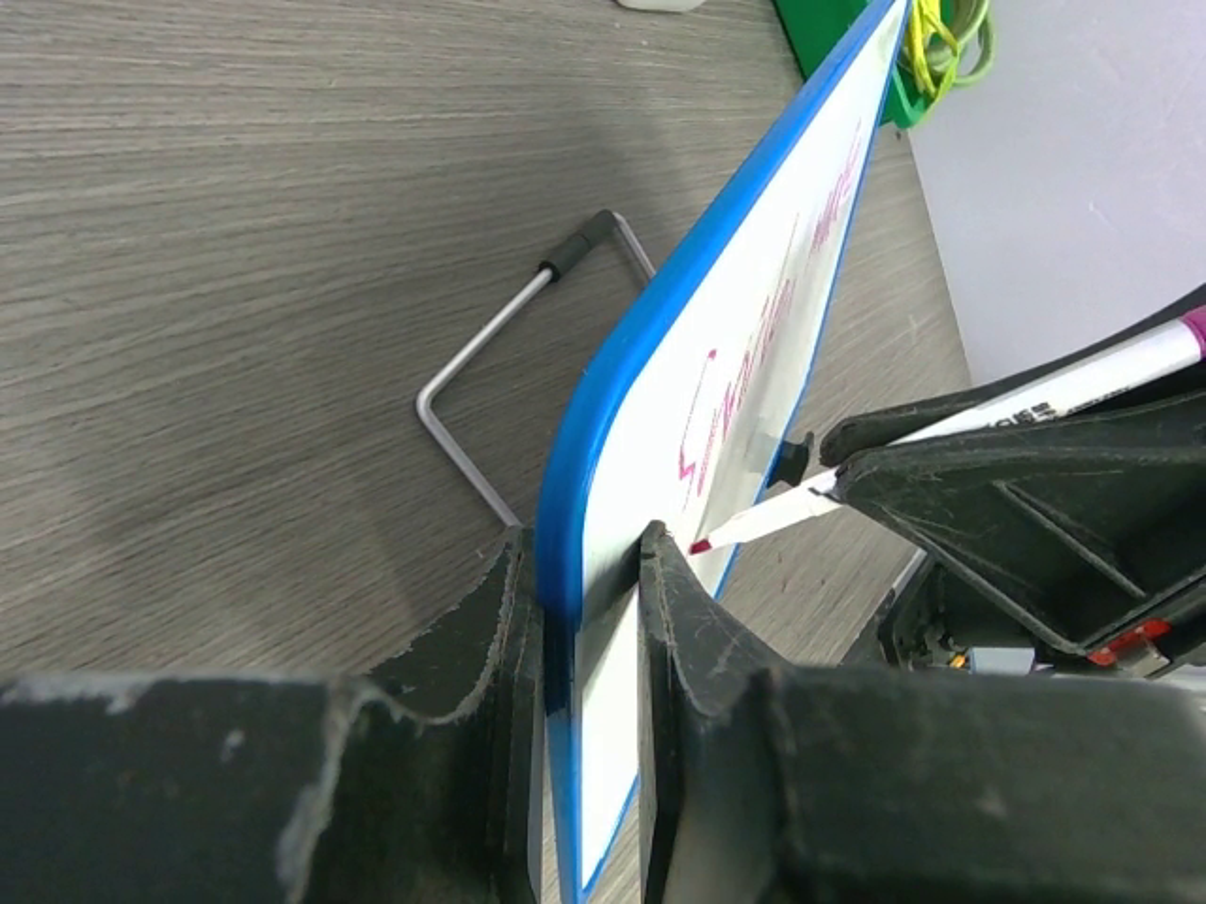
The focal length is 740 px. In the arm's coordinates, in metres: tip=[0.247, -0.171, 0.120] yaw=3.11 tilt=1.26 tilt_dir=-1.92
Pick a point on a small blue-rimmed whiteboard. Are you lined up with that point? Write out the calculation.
Small blue-rimmed whiteboard: at (684, 403)
Where the gripper would land, going straight down: (336, 579)
Gap right in the picture ≈ 0.001 m
Gap up in the picture ≈ 0.024 m
Picture right, in the arm's axes = (cos(yaw), sin(yaw)) = (cos(3.11), sin(3.11)) = (-1.000, 0.032)
Picture up, in the arm's axes = (-sin(yaw), cos(yaw)) = (-0.032, -1.000)
Move = gap right * picture right + gap up * picture up = 0.001 * (-1.000, 0.032) + 0.024 * (-0.032, -1.000) = (-0.002, -0.024) m
Target = tip + move = (0.247, -0.171) + (-0.002, -0.024) = (0.245, -0.195) m
Length of the move = sqrt((-0.002)^2 + (-0.024)^2) = 0.024 m
Lined up (within 0.02 m)? 0.024 >= 0.02, so no
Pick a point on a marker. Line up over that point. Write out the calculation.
Marker: at (1165, 349)
Where the gripper would land, going straight down: (336, 579)
Gap right in the picture ≈ 0.100 m
Gap up in the picture ≈ 0.046 m
Picture right, in the arm's axes = (cos(yaw), sin(yaw)) = (cos(3.11), sin(3.11)) = (-1.000, 0.032)
Picture up, in the arm's axes = (-sin(yaw), cos(yaw)) = (-0.032, -1.000)
Move = gap right * picture right + gap up * picture up = 0.100 * (-1.000, 0.032) + 0.046 * (-0.032, -1.000) = (-0.101, -0.043) m
Target = tip + move = (0.247, -0.171) + (-0.101, -0.043) = (0.146, -0.214) m
Length of the move = sqrt((-0.101)^2 + (-0.043)^2) = 0.110 m
Already lined up (within 0.02 m)? 0.110 >= 0.02, so no
